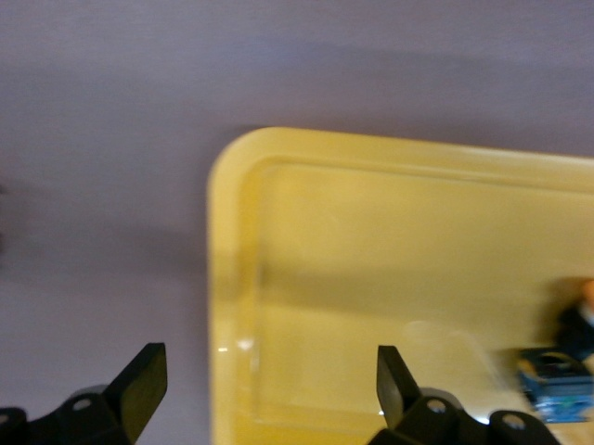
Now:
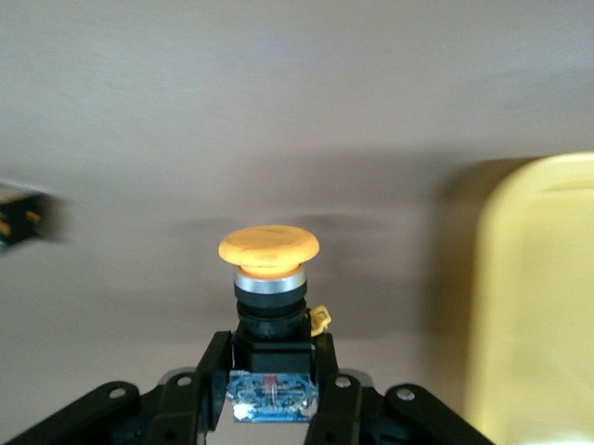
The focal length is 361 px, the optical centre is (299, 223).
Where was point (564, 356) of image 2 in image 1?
[326, 322]
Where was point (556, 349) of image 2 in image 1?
[319, 315]
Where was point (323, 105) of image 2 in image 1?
[85, 41]
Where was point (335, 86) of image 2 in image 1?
[95, 23]
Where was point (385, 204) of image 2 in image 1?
[152, 153]
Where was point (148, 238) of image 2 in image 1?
out of view
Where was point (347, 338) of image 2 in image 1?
[126, 277]
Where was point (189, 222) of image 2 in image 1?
out of view
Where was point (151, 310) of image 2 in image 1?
out of view
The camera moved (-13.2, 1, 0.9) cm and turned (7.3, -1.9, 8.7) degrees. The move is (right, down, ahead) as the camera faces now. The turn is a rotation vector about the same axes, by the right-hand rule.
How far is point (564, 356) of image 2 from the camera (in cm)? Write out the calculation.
Same point in image 1: (326, 322)
Lens distortion: small
With the camera's turn undone = (326, 322) rotated by (-7.3, 1.9, -8.7) degrees = (358, 367)
Shift in x = 358 - 564 = -206 px
Pixels from centre = 358 - 299 = 59 px
Depth = (focal length * move right - pixels from centre * move ahead) / shift = (361 * (-13.2) - 59 * 0.9) / (-206) = (-4765.2 - 53.1) / (-206) = -4818.3 / (-206) = 23.4 cm
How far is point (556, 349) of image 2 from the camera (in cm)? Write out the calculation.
Same point in image 1: (319, 315)
Lens distortion: small
With the camera's turn undone = (319, 315) rotated by (-7.3, 1.9, -8.7) degrees = (350, 361)
Shift in x = 350 - 556 = -206 px
Pixels from centre = 350 - 299 = 51 px
Depth = (focal length * move right - pixels from centre * move ahead) / shift = (361 * (-13.2) - 51 * 0.9) / (-206) = (-4765.2 - 45.9) / (-206) = -4811.1 / (-206) = 23.4 cm
